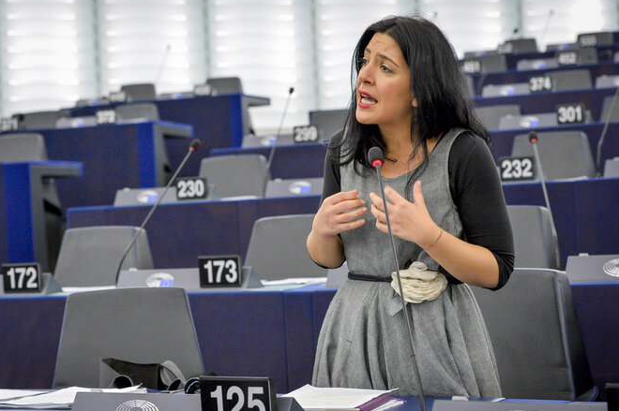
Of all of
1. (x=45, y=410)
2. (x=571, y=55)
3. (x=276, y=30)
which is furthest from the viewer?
(x=276, y=30)

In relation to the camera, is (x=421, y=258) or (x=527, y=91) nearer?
(x=421, y=258)

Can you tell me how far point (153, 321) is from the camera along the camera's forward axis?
6.91 feet

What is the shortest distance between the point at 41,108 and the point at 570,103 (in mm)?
6493

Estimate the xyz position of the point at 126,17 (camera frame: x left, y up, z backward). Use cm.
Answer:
(225, 232, -1118)

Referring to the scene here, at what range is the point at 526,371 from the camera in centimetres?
209

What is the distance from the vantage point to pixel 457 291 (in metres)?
1.53

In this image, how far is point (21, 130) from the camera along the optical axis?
722cm

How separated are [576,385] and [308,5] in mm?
10152

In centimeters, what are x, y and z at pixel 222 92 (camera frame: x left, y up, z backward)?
(87, 114, -918)

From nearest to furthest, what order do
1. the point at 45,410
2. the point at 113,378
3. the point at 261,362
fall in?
the point at 45,410 < the point at 113,378 < the point at 261,362

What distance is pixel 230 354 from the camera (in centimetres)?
281

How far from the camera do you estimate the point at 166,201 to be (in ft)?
15.6

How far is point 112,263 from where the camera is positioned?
3.54 meters

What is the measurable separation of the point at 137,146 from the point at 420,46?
4.96 meters

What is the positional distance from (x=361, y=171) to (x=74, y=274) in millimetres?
2292

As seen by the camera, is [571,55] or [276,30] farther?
[276,30]

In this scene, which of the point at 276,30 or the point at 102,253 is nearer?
the point at 102,253

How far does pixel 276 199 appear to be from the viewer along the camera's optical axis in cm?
431

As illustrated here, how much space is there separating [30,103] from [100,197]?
16.7 feet

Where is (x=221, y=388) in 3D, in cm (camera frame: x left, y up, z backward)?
(11, -23, -113)

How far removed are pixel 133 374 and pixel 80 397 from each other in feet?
1.50

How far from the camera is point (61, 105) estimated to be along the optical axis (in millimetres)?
10923
